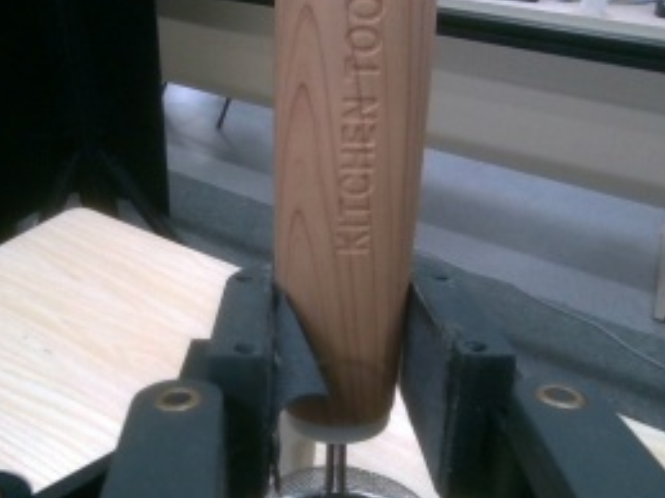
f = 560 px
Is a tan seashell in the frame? nope
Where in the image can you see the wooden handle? column 355, row 183
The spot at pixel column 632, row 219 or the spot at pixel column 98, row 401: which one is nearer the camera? the spot at pixel column 98, row 401
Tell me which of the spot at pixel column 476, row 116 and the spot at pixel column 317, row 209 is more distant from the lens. the spot at pixel column 476, row 116
